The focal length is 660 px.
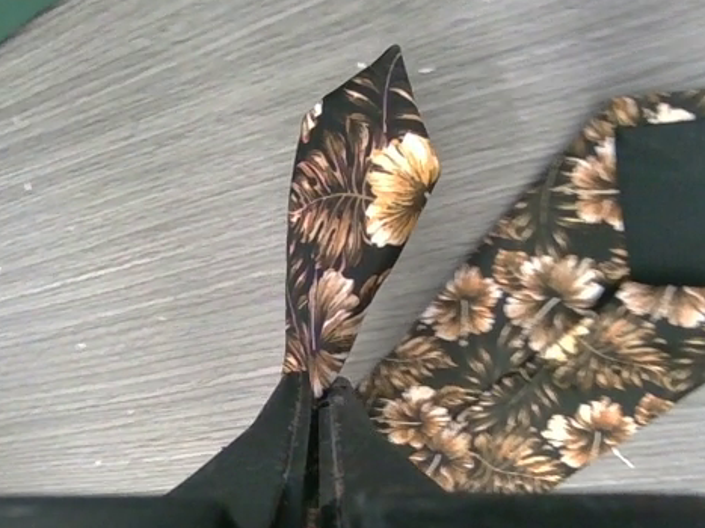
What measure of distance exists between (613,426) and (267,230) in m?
0.13

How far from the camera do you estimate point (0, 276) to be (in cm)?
28.2

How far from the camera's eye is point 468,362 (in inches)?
8.21

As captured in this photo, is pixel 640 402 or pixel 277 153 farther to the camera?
pixel 277 153

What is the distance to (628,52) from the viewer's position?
0.627 feet

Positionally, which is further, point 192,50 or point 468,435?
point 192,50

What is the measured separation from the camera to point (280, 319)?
238mm

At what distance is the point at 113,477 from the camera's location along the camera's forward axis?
27.5 cm

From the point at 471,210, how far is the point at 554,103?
3.9cm

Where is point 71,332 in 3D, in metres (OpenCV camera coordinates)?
(-0.120, 0.029, 0.272)

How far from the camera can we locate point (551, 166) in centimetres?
20.0

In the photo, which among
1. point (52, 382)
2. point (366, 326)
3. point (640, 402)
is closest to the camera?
point (640, 402)

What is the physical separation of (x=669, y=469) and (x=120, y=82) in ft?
0.77

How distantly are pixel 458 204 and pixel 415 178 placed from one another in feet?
0.24

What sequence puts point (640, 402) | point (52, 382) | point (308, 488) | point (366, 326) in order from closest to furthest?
point (308, 488) < point (640, 402) < point (366, 326) < point (52, 382)

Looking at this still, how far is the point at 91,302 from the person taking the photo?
0.876 feet

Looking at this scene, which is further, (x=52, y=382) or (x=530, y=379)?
(x=52, y=382)

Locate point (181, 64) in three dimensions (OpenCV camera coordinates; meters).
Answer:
(-0.062, -0.072, 0.239)

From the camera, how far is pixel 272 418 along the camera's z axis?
111 millimetres

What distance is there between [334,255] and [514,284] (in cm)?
7.9

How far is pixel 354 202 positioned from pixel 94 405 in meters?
0.19

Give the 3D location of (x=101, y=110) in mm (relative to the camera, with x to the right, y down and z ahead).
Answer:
(-97, -59, 253)

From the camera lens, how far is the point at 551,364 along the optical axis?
7.84 inches
